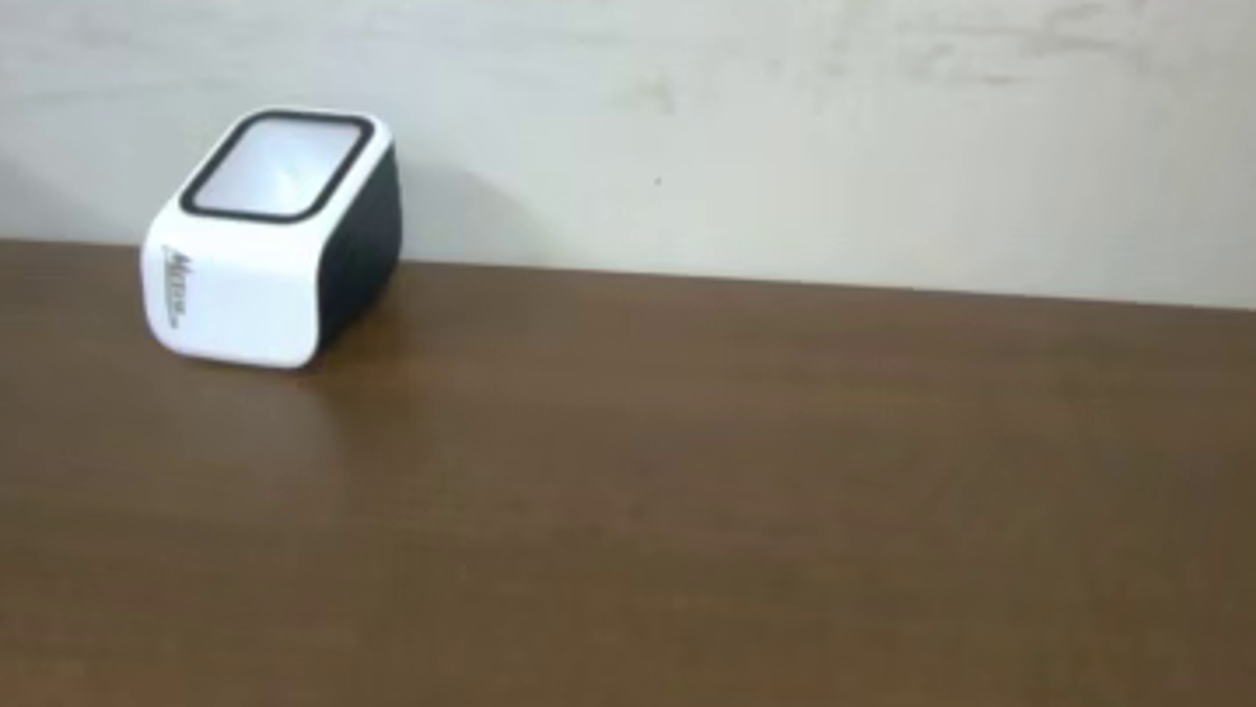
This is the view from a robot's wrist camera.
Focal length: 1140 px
Tell me: right or left, which way does the scanner have to move to be centred across the width of the photo? right
Is the scanner too wide to fit between the fingers when they open to 50 mm? Write 1 for yes and 0 for no. 1
